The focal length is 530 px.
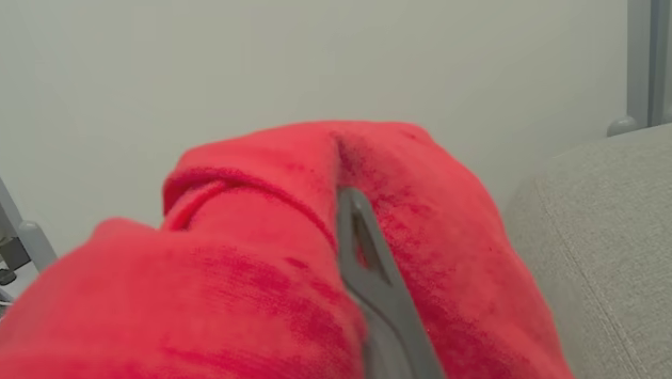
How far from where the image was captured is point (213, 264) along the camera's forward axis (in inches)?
2.74

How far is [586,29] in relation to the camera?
656 millimetres

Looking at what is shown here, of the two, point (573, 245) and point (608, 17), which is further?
point (608, 17)

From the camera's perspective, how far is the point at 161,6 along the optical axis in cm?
63.8

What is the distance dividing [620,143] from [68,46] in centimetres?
65.4

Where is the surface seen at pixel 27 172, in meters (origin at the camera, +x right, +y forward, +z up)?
(-0.469, 0.770, 0.024)

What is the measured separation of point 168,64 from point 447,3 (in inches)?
14.71

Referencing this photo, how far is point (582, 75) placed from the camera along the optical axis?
68.9cm

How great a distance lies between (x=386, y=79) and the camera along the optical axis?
69.2 centimetres

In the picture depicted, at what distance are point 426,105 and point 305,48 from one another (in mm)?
181

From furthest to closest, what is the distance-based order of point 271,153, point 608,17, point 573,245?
point 608,17, point 573,245, point 271,153

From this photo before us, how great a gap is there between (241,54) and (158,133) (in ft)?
0.571

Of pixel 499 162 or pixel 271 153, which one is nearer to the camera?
pixel 271 153

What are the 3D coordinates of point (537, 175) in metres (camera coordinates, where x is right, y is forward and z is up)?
(0.174, 0.471, 0.013)

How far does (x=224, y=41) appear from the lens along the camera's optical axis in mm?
664

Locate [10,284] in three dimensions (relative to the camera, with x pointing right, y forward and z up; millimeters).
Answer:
(-679, 1081, -199)

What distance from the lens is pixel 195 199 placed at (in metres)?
0.089

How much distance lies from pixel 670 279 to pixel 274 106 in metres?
0.513

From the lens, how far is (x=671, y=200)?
14.11 inches

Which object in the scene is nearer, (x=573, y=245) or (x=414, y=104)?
(x=573, y=245)

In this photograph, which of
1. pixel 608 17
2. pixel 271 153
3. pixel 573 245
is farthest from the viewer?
pixel 608 17

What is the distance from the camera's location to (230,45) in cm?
66.7
